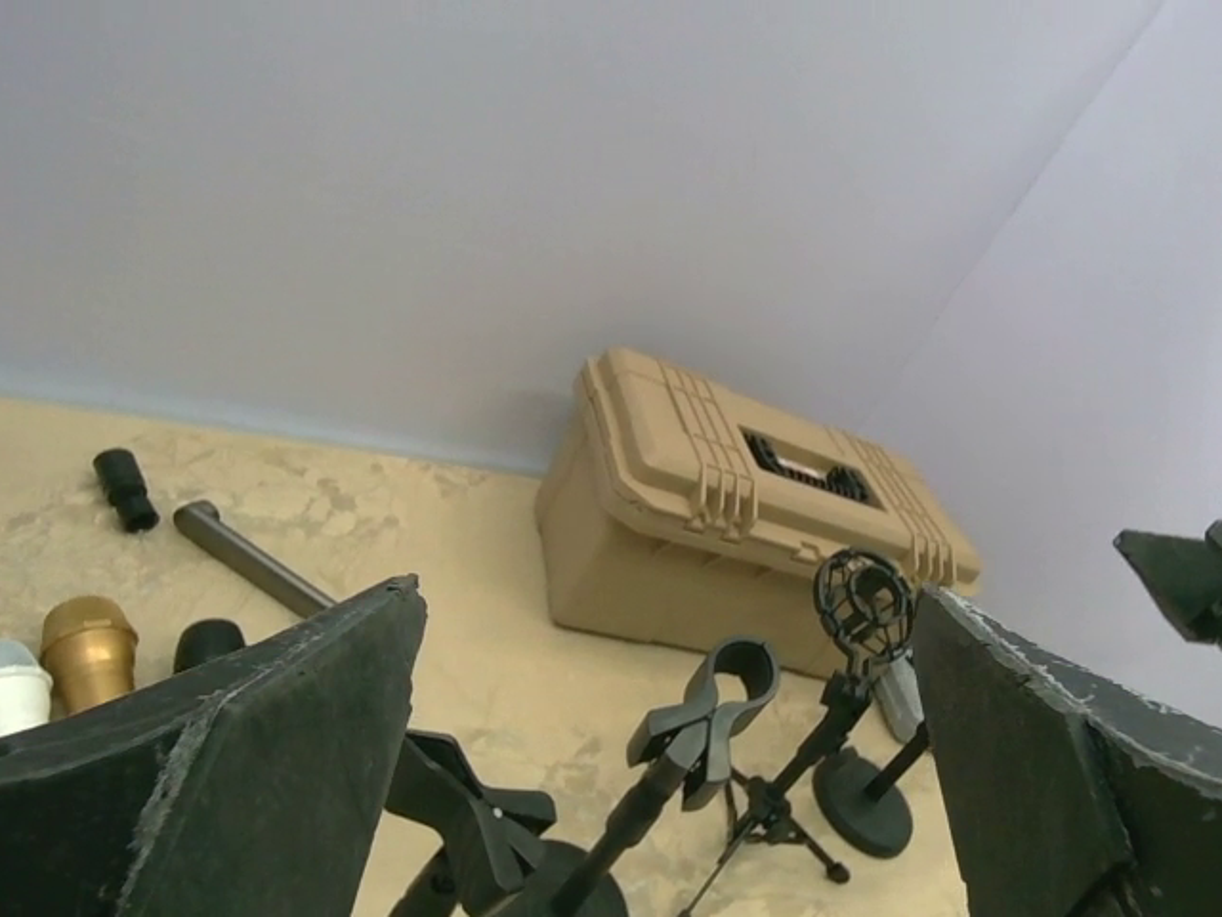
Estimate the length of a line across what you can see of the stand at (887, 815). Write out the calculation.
Actual size ≈ 8.8 cm
Edges: (871, 763), (900, 853)
Apparent size = √((900 − 871)² + (853 − 763)²) = 95 px
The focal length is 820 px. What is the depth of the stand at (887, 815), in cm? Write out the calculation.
Distance = focal length × actual size ÷ apparent size = 820 × 8.8 ÷ 95 = 76.0 cm
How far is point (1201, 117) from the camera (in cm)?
94.1
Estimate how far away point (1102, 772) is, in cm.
7.8
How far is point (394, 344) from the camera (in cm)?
81.7
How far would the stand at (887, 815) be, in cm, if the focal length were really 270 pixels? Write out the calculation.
Distance = focal length × actual size ÷ apparent size = 270 × 8.8 ÷ 95 = 25.0 cm
